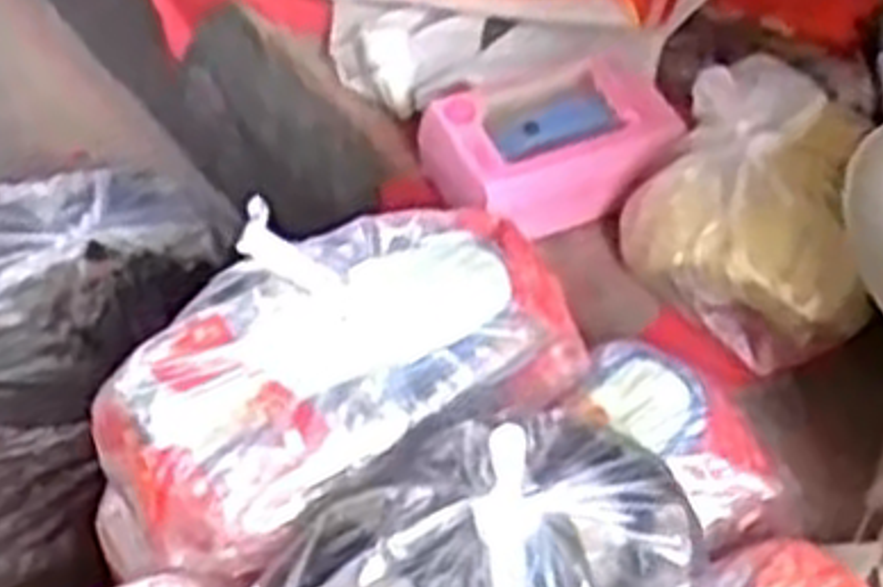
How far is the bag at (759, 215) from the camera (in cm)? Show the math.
Edges: (761, 55), (761, 376)
Physical size: about 14.6 cm
Apparent size = 376 - 55 = 321 px
Focal length: about 1630 px
Depth = focal length * physical size / apparent size = 1630 * 14.6 / 321 = 74.1 cm
